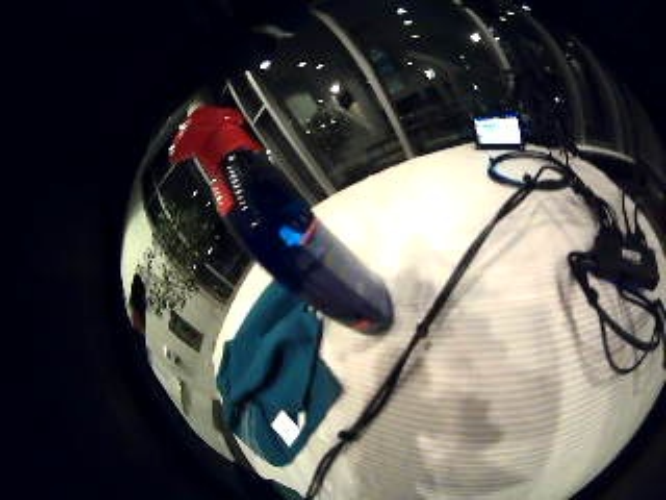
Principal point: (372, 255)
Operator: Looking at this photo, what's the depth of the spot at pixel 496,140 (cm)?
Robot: 25.4cm
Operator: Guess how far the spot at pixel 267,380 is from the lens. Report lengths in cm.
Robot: 16.2cm
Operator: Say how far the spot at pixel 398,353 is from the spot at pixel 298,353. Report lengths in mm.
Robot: 139mm
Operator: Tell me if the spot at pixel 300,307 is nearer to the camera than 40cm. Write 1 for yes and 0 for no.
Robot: 1
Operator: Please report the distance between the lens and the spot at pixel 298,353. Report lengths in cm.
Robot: 17.9cm
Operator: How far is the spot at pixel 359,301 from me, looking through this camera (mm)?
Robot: 128mm
